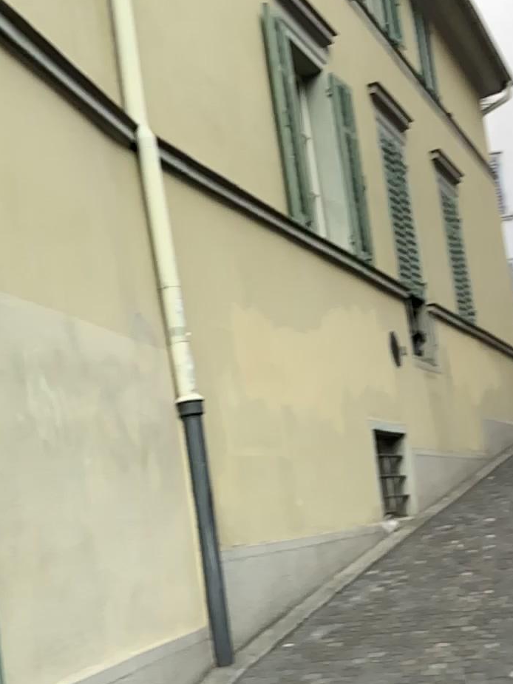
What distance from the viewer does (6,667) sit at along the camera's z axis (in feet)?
12.7

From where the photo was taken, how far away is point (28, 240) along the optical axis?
4.76 metres

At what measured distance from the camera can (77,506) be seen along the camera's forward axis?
474 centimetres

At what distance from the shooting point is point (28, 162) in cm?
490
